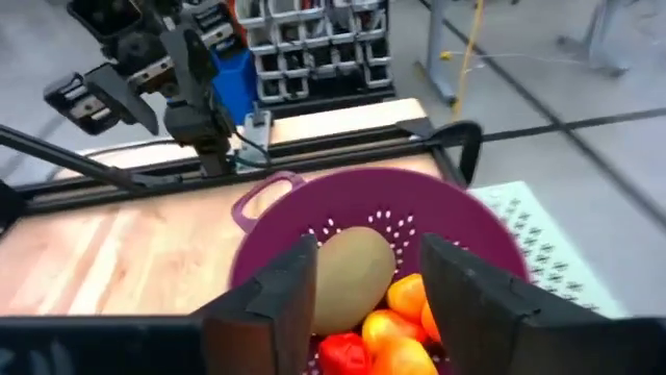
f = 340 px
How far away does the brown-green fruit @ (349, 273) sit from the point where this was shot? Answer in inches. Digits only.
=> 7.6
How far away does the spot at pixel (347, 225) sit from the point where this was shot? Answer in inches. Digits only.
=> 9.3
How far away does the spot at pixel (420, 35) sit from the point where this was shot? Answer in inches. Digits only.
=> 124.5
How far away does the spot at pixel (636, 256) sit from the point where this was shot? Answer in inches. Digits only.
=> 51.4
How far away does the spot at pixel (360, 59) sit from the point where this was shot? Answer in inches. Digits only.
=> 84.2
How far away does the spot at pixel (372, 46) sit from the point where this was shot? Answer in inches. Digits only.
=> 84.4
